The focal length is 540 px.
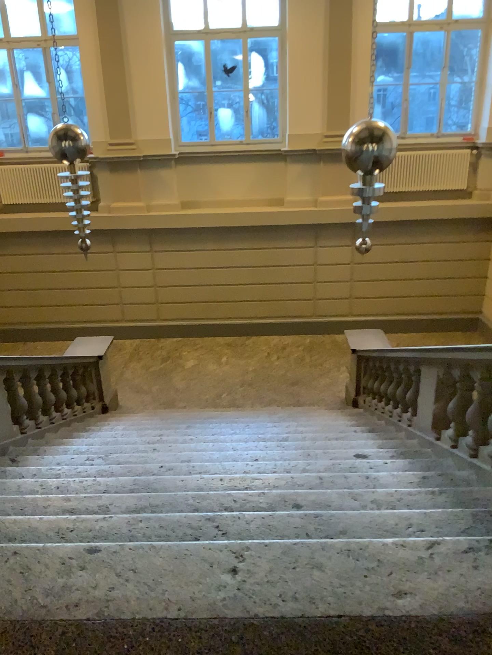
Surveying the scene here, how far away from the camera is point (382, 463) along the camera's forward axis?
3.40 metres

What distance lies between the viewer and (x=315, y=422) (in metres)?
4.99

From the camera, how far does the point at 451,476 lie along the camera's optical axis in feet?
9.86

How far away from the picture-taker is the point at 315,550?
2055 millimetres

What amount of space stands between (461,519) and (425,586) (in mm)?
570

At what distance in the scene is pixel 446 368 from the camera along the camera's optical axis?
375cm

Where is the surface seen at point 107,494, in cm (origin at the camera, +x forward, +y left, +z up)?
(286, 72, -92)

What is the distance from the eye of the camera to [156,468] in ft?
11.4

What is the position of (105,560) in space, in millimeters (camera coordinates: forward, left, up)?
(2018, 520, -894)

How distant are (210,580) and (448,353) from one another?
2249 millimetres

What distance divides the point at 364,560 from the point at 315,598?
0.87 feet

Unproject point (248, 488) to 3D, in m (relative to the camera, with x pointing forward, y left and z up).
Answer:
(2.94, -0.02, -0.91)

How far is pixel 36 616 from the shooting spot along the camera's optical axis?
1777mm

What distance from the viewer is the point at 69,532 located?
2285 mm

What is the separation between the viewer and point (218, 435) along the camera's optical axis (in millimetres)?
4684

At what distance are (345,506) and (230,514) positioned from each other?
0.54 metres
